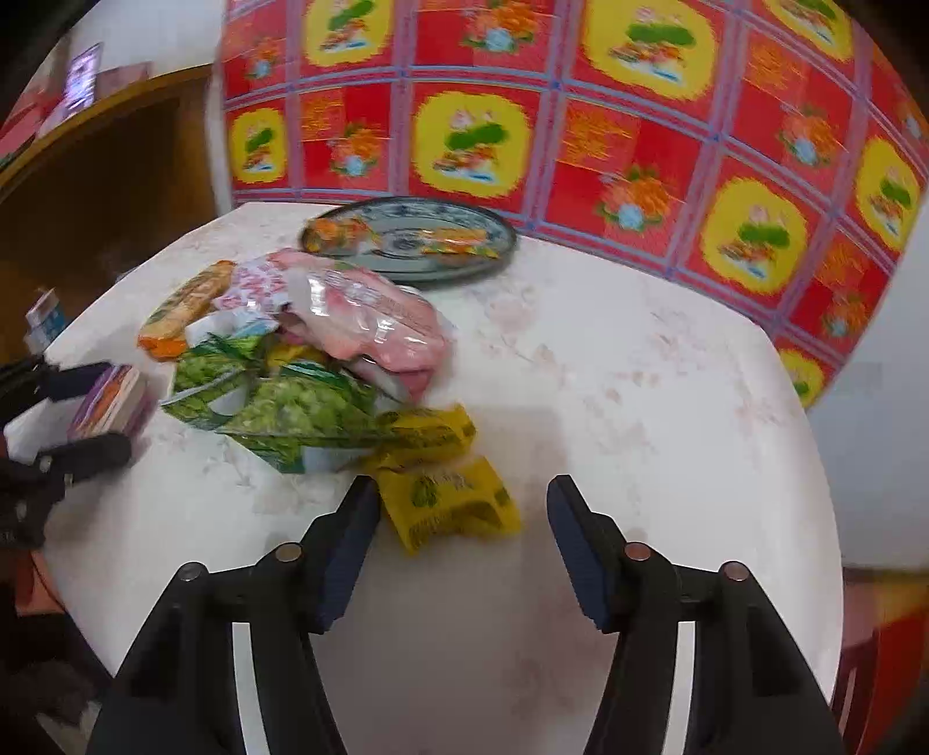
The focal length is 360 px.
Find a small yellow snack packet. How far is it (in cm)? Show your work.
Location: (434, 502)
Edge pixels: (387, 513), (505, 488)
Span in pixels = √((505 − 387)² + (513 − 488)²) = 121 px
True span ≈ 4.0 cm
Distance from the camera = focal length × true span / span in pixels = 360 × 4.0 / 121 = 11.9 cm
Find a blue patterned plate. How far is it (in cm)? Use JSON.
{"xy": [398, 221], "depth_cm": 30.4}
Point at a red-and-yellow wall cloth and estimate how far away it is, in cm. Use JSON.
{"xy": [708, 169], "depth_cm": 21.4}
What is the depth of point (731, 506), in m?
0.128
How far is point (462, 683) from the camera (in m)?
0.083
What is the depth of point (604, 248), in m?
0.308
